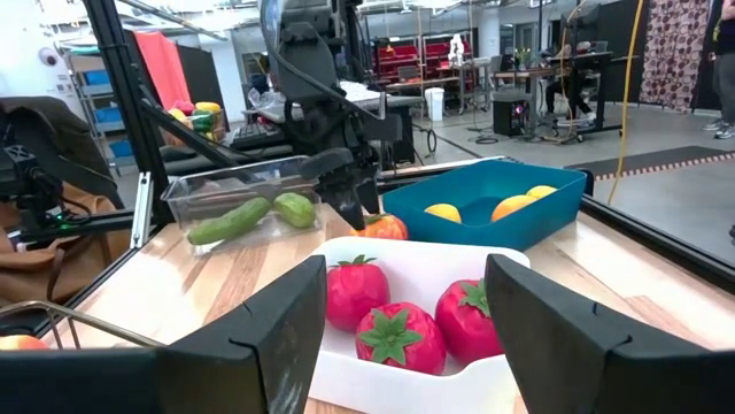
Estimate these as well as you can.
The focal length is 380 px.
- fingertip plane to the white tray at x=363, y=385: 4in
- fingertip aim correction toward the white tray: 1in left; 6in down
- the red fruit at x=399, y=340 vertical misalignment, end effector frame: 5in down
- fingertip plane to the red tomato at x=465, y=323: 5in
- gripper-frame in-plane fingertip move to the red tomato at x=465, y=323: 2in right; 5in down
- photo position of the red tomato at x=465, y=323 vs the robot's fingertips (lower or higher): lower
